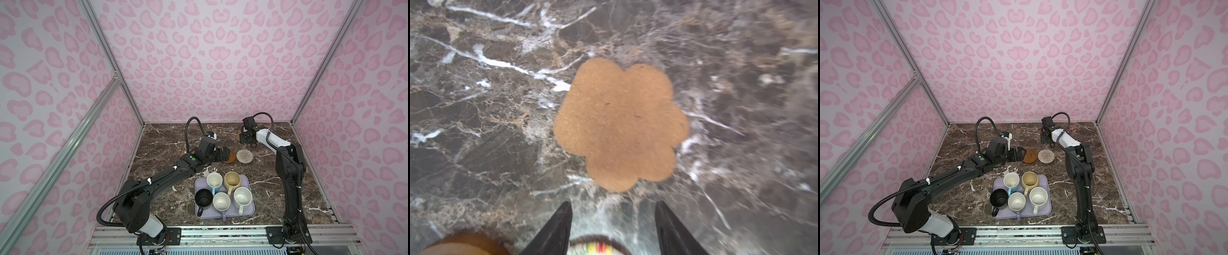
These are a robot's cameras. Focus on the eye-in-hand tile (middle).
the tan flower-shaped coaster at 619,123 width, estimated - 11 cm
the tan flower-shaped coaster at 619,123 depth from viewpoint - 14 cm
